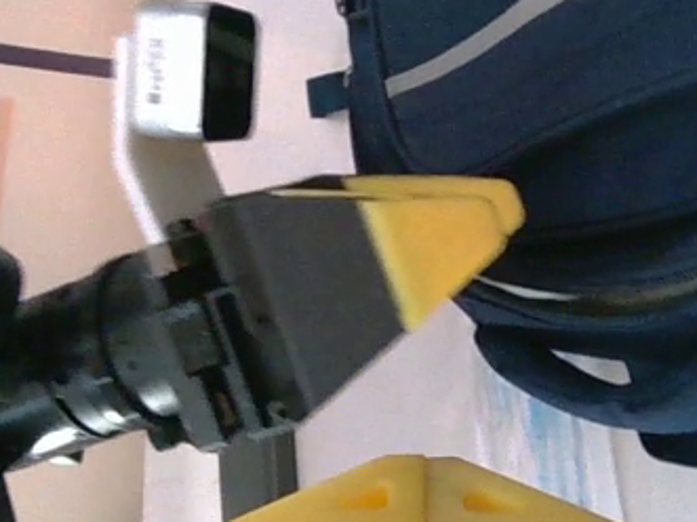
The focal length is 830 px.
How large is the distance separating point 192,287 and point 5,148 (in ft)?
2.107

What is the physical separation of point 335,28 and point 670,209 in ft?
1.120

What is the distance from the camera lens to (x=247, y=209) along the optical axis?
0.217 metres

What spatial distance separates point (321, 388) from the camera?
22.1cm

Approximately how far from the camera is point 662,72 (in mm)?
262

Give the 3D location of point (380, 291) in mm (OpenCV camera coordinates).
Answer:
(8, 7, 211)

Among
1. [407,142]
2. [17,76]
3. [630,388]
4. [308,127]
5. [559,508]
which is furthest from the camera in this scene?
[17,76]

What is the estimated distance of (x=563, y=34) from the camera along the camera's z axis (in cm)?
29.8

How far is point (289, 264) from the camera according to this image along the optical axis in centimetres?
21.7

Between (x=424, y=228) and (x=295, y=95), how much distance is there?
0.405m

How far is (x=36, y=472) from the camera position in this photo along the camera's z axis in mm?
824

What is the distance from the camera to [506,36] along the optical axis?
1.052 feet

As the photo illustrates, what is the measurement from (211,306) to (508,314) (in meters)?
0.136

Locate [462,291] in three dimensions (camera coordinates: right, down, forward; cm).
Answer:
(4.6, 1.2, 33.5)

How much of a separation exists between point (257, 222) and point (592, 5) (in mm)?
156

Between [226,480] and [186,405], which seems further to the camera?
[226,480]

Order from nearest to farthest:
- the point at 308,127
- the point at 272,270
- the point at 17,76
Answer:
1. the point at 272,270
2. the point at 308,127
3. the point at 17,76

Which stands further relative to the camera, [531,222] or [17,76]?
[17,76]

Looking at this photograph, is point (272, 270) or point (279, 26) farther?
point (279, 26)

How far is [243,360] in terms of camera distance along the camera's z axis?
0.230 m

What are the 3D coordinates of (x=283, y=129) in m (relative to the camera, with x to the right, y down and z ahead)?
(-0.047, -0.097, 0.610)

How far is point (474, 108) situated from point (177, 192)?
0.134 meters

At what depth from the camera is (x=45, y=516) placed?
828mm
